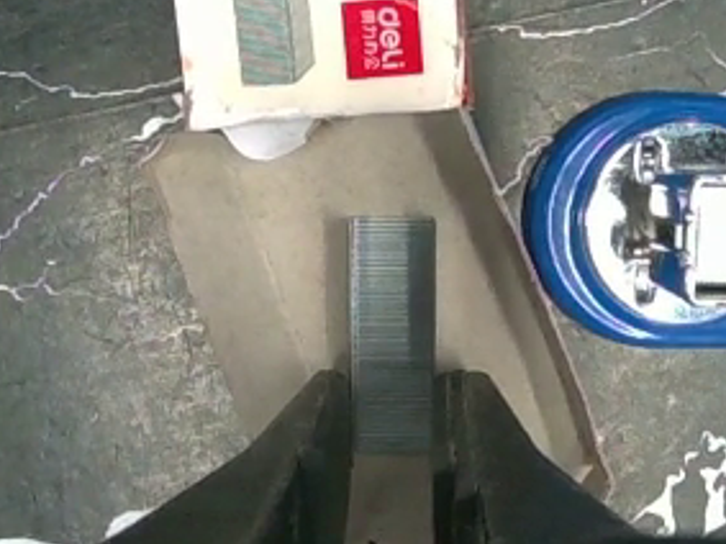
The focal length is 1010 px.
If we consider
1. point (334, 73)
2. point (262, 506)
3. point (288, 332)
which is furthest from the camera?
point (288, 332)

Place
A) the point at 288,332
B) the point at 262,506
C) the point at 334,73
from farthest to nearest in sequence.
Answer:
the point at 288,332 > the point at 334,73 > the point at 262,506

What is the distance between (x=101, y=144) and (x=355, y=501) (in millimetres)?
66

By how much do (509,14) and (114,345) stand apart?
3.03 inches

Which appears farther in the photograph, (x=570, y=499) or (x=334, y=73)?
(x=334, y=73)

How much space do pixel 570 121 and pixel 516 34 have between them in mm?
15

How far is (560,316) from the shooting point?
5.94 inches

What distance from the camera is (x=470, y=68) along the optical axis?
147 millimetres

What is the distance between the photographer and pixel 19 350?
0.515 ft

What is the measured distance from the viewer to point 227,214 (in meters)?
0.152

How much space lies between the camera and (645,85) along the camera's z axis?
146mm

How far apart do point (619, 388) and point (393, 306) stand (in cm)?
3.7

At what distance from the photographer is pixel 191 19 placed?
134mm

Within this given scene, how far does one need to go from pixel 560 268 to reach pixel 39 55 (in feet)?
0.268

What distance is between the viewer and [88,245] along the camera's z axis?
0.506 ft

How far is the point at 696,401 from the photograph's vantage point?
0.151m

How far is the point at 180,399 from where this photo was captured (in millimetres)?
156

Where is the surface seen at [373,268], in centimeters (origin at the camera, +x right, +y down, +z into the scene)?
(0.2, -0.1, 15.1)

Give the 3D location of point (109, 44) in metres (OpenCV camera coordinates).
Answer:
(-0.037, -0.033, 0.151)

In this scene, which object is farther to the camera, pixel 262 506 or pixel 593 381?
pixel 593 381

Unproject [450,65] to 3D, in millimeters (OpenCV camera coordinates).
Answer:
(12, -28, 134)

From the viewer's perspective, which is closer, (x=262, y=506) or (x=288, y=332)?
(x=262, y=506)

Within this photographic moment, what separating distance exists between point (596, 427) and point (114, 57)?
91 mm
